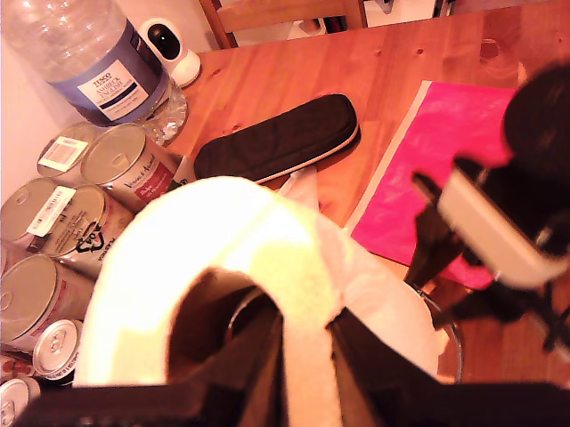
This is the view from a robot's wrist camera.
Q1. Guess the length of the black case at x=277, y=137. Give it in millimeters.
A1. approximately 234 mm

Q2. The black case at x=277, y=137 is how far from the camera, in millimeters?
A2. approximately 547 mm

